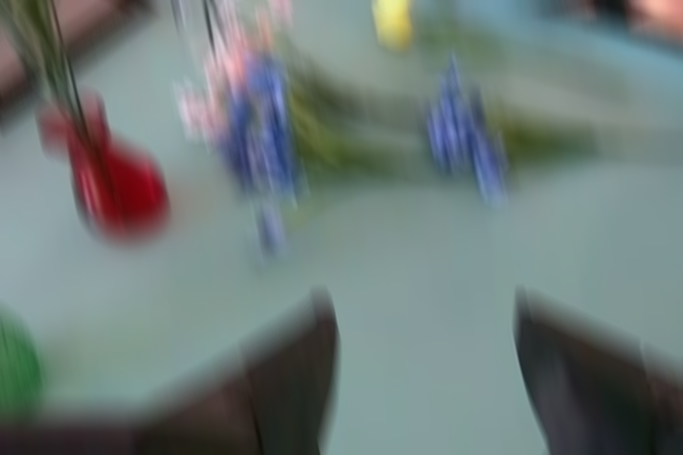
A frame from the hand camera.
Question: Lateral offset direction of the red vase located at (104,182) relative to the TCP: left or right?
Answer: Left.

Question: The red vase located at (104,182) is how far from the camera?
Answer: 32.7 cm.

